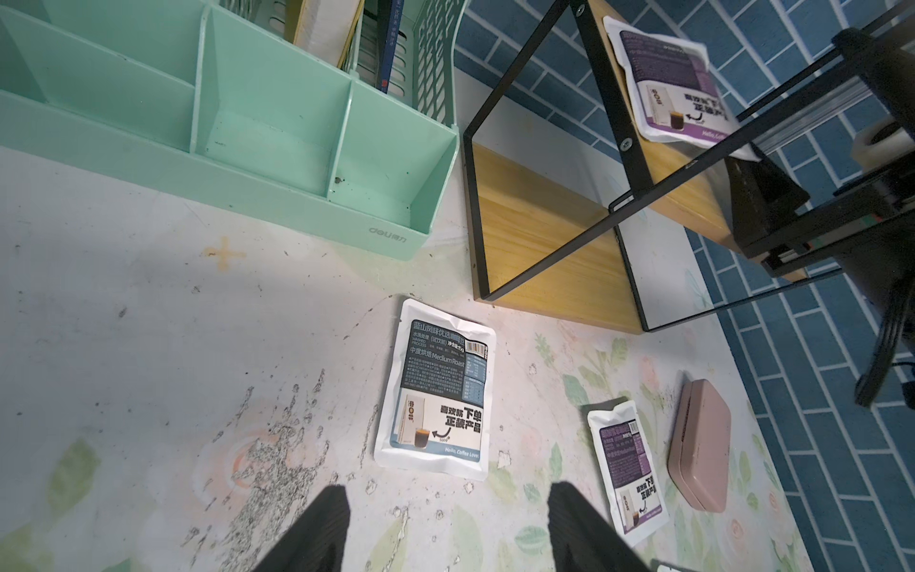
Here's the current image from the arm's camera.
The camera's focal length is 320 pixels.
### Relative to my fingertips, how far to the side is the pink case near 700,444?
right 12.3 in

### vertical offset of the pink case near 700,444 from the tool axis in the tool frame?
down 9.1 in

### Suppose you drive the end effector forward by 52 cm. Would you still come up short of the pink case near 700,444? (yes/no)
no

